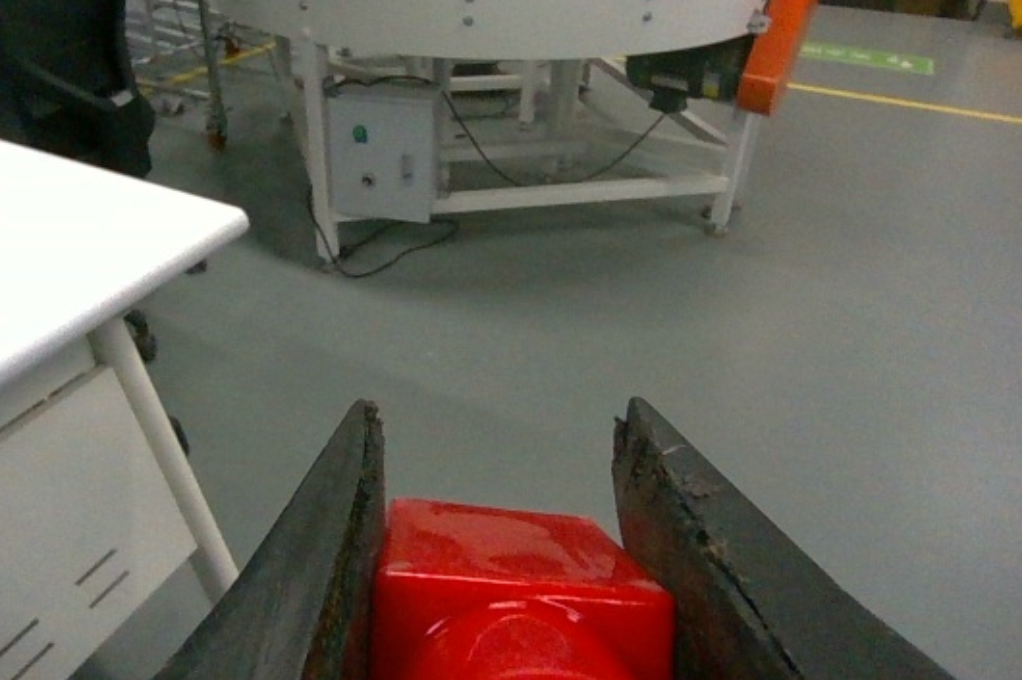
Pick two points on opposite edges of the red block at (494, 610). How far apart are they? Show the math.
Actual size ≈ 3.1 cm
Endpoints: (375, 610), (673, 610)
Size in the image = 673 - 375 = 298 px
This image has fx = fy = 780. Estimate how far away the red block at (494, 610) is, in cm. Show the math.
Distance = focal length * actual size / size in the image = 780 * 3.1 / 298 = 8.1 cm
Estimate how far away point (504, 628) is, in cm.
7.2
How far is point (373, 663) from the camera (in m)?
0.075
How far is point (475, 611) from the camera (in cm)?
7.5
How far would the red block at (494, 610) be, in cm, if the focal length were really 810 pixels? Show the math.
Distance = focal length * actual size / size in the image = 810 * 3.1 / 298 = 8.4 cm
